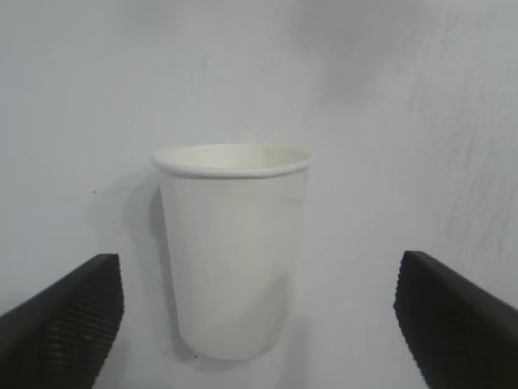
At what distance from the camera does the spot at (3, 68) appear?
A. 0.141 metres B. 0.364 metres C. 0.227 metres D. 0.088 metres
C
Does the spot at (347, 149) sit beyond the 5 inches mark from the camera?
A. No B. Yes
B
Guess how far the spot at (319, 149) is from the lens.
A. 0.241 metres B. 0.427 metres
A
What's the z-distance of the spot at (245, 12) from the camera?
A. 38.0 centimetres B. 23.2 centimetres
B
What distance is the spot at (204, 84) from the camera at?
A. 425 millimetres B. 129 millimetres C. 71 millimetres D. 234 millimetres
D
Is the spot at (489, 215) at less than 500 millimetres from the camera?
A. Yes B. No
A
